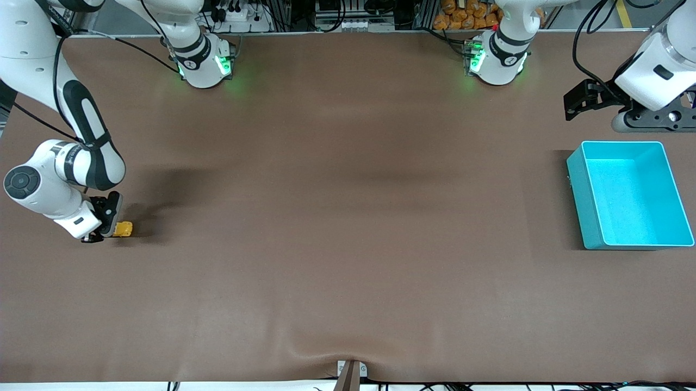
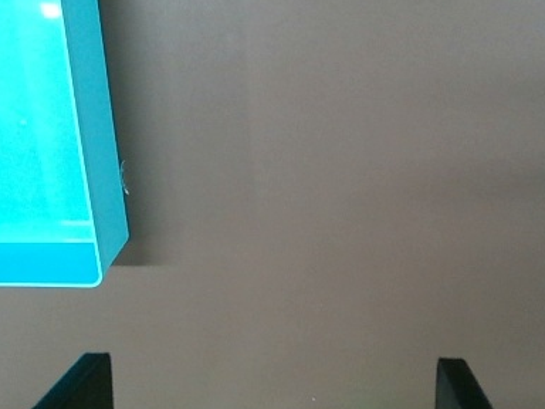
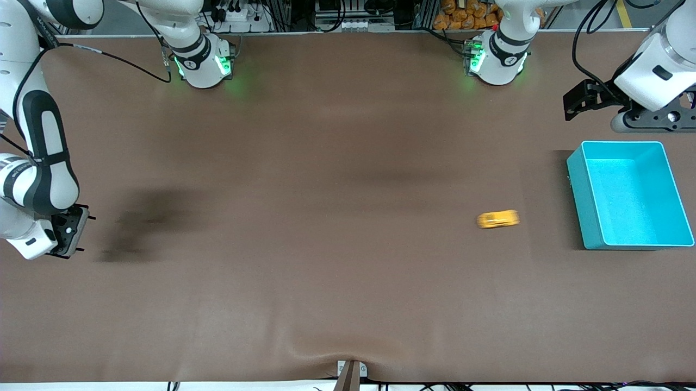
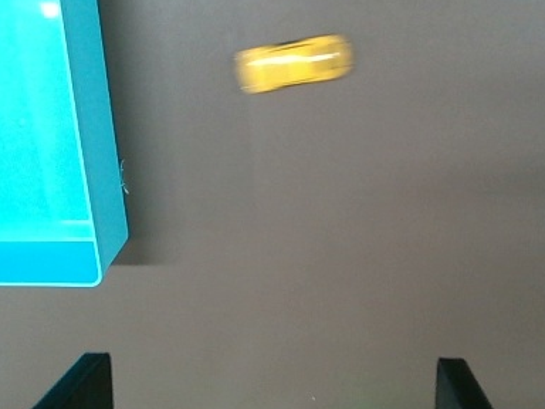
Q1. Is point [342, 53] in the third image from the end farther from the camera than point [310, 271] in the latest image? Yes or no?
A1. no

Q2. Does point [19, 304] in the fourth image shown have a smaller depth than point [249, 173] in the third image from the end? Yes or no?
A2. no

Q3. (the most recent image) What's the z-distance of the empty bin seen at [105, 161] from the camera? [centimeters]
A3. 63.2

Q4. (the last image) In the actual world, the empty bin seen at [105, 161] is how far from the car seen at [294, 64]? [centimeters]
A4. 23.8

